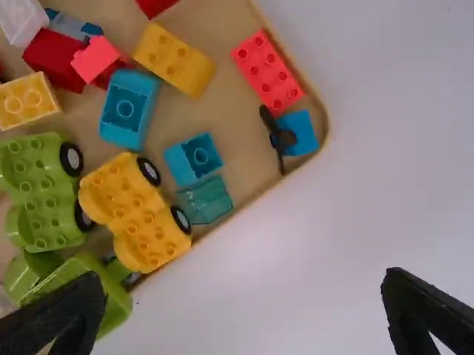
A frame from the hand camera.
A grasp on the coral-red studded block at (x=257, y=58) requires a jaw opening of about 1.3 inches.
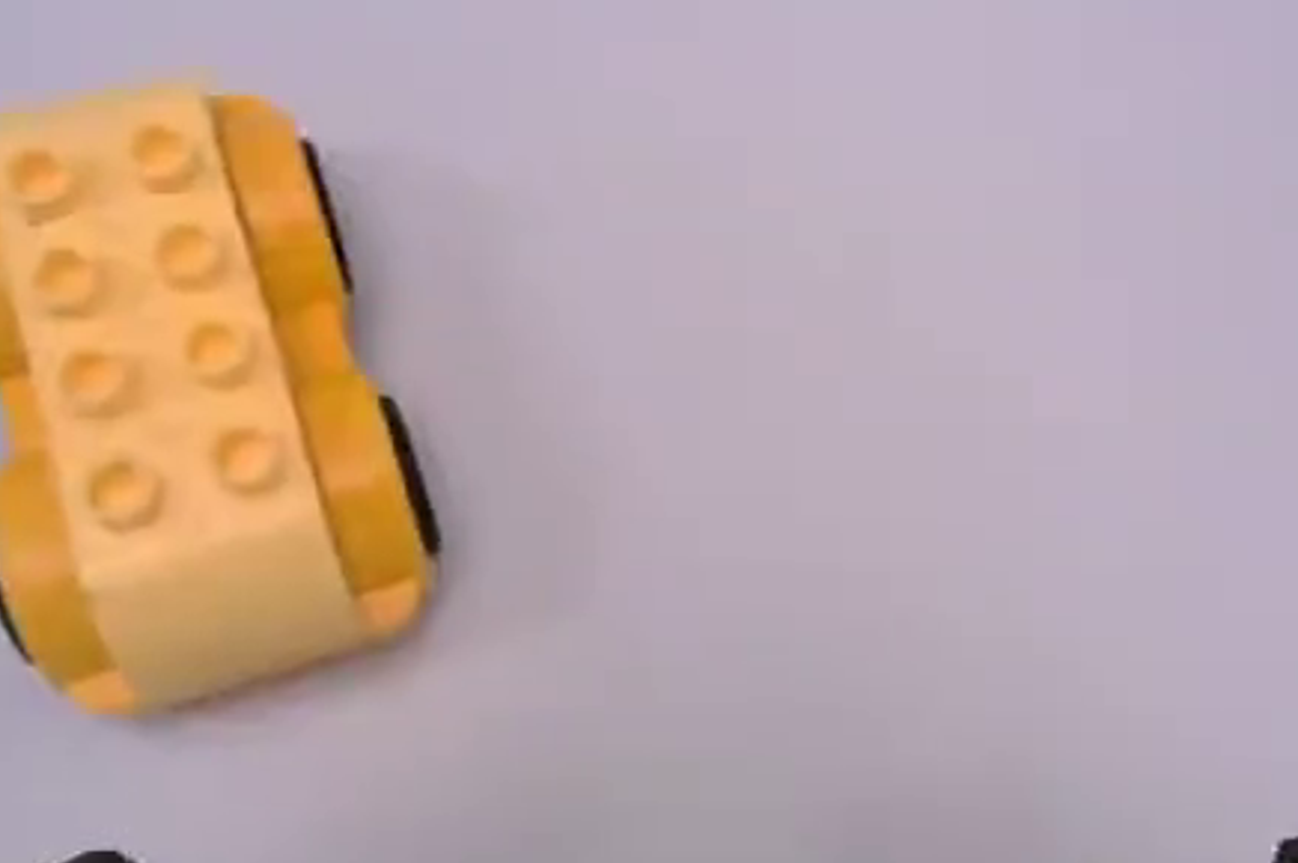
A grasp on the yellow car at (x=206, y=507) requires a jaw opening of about 2.0 inches.
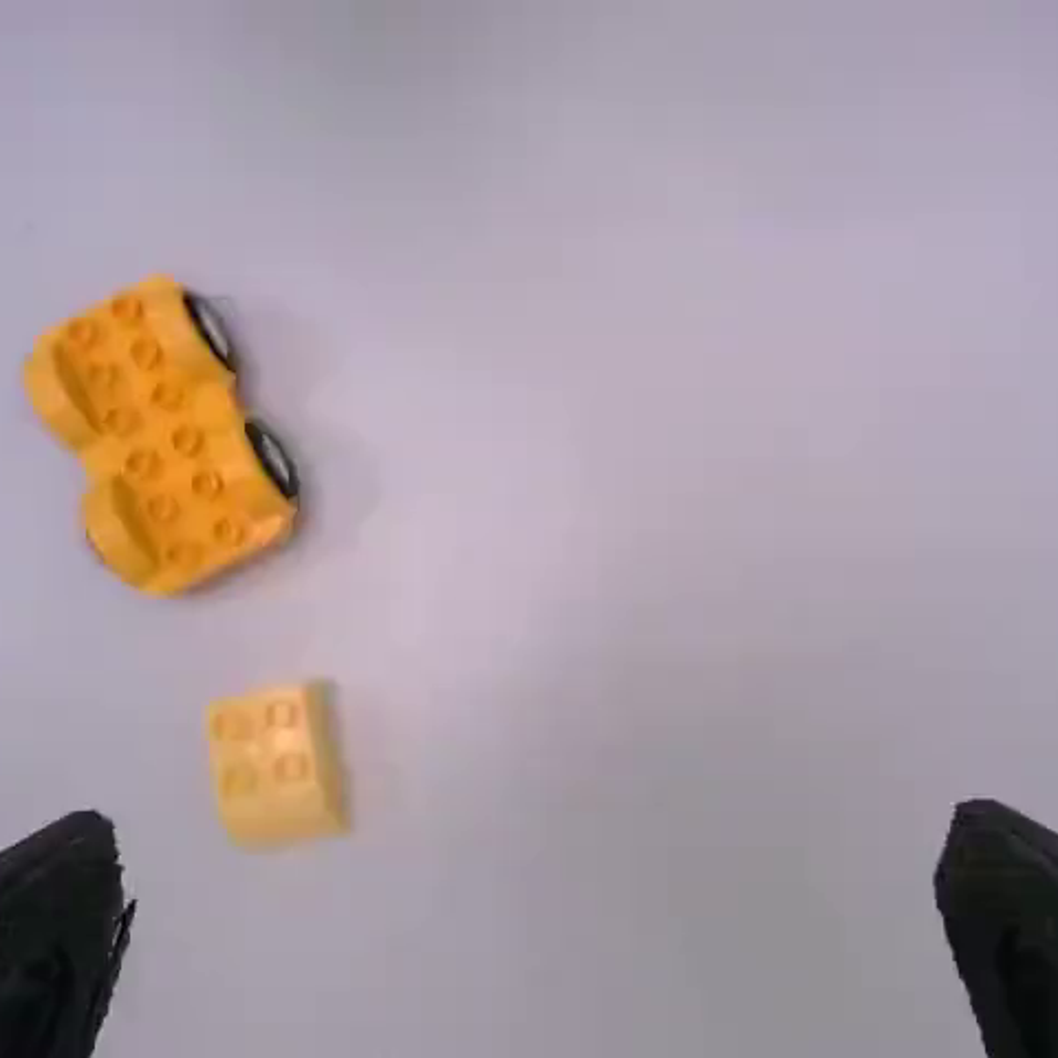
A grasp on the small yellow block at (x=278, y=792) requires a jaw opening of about 1.4 inches.
